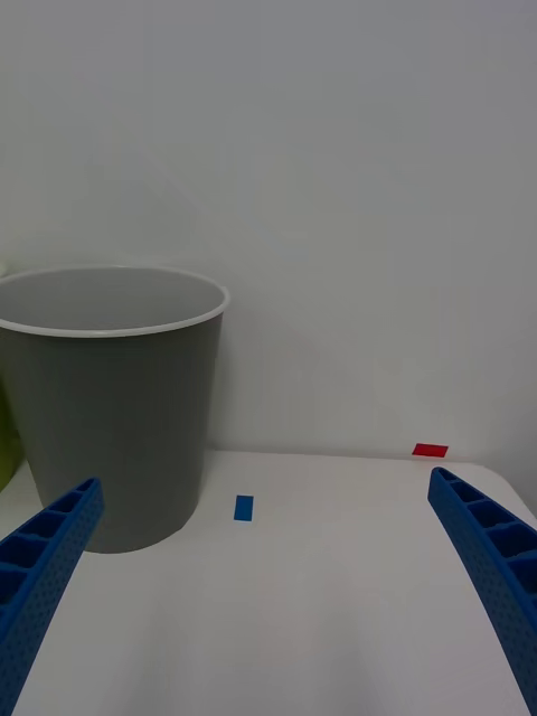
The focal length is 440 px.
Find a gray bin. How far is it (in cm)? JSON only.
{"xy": [111, 415], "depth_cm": 33.1}
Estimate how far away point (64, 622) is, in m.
0.341
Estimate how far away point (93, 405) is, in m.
0.323
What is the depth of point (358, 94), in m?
0.406
